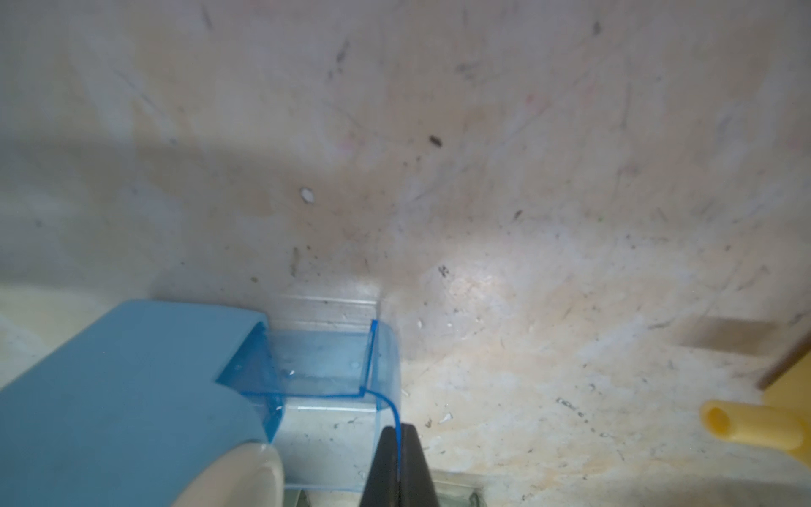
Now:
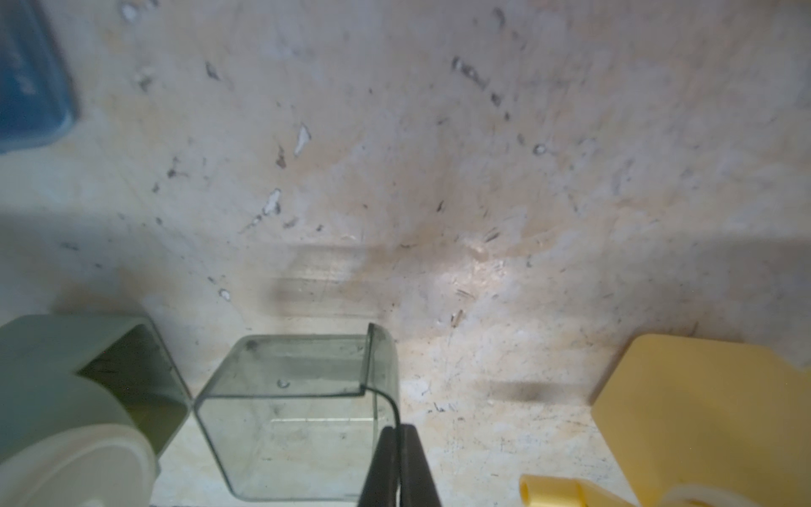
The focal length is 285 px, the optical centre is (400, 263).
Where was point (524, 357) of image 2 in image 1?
out of view
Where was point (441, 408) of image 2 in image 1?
out of view
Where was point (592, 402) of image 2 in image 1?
out of view
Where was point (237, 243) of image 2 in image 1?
hidden
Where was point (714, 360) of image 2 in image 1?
out of view
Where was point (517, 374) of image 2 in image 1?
out of view
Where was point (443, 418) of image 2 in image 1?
out of view
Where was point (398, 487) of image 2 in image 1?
on the gripper
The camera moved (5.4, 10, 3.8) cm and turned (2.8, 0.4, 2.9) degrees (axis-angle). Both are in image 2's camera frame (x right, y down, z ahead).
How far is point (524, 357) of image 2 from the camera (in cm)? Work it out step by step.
In image 1: out of view, so can't triangulate
Depth ≈ 12.0 cm
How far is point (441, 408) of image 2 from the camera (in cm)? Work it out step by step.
In image 1: out of view, so can't triangulate
Depth ≈ 13.7 cm
